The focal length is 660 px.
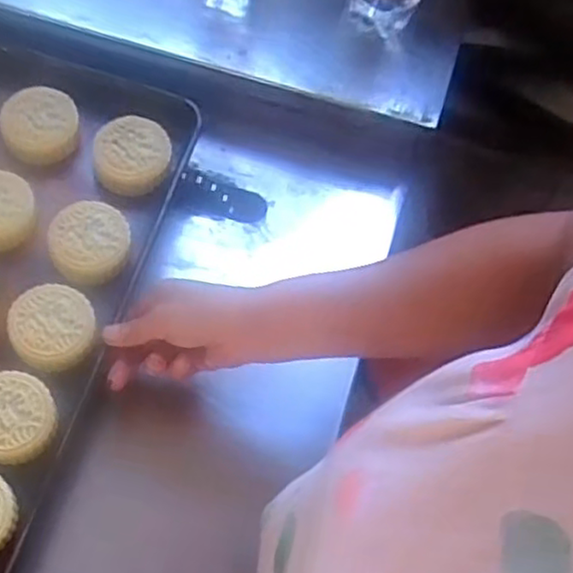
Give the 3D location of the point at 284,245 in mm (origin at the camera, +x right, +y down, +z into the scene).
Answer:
(-8, -32, 653)

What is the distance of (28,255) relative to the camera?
22.55 inches

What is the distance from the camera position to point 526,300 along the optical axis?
0.445 meters

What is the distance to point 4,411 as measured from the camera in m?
0.470

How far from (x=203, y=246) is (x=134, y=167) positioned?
0.094 meters

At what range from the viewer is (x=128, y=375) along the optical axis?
1.631ft

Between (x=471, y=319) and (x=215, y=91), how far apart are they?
358 millimetres

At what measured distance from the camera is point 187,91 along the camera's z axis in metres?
0.678

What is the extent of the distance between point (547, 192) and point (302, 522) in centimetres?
83.2

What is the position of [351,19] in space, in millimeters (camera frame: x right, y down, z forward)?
(50, -242, 725)

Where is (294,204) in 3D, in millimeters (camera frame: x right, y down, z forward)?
(1, -70, 674)

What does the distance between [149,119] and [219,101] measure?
7.2 centimetres

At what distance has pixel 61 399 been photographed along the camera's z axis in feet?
1.666

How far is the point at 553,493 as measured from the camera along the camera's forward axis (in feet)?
0.763

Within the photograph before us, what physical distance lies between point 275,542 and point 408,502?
13.5 centimetres

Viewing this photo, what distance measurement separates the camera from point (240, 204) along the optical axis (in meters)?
0.662

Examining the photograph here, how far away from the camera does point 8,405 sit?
473mm
